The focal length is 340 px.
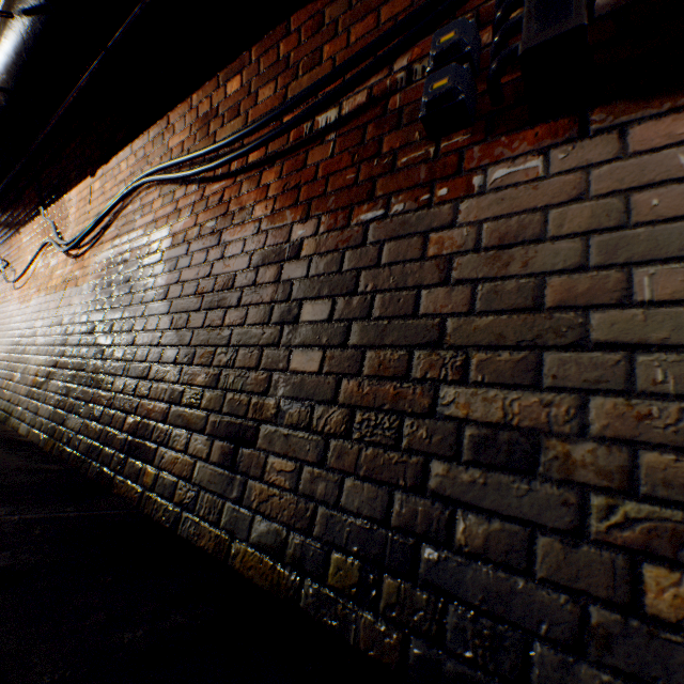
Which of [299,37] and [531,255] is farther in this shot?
[299,37]

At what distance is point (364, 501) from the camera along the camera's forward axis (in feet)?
2.96

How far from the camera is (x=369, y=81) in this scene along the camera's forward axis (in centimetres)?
141

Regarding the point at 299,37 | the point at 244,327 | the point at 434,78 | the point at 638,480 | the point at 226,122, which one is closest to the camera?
the point at 638,480

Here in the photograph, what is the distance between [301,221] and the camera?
4.72 feet

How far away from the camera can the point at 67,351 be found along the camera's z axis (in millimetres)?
2703

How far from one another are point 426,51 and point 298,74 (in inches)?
29.6

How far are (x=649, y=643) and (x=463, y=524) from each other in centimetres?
32

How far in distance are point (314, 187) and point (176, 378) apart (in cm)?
109

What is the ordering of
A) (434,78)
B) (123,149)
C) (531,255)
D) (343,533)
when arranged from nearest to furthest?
1. (531,255)
2. (343,533)
3. (434,78)
4. (123,149)

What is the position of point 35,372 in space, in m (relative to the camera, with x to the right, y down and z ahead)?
(-2.71, 0.27, 3.03)

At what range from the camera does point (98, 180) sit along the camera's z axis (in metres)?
3.35

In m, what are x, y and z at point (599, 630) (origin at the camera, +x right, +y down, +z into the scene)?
(0.44, 0.49, 0.59)

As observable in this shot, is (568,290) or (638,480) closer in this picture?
(638,480)

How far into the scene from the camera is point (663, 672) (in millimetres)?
534

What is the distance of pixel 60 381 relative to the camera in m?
2.58

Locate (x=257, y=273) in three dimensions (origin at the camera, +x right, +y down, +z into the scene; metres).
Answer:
(-0.38, -0.31, 1.52)

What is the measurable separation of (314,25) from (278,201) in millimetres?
926

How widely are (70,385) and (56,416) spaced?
226 mm

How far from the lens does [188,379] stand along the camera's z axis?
1.57m

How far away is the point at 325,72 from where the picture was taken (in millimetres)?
1605

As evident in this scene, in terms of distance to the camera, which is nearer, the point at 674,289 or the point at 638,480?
the point at 638,480

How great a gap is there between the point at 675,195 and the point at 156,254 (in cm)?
246
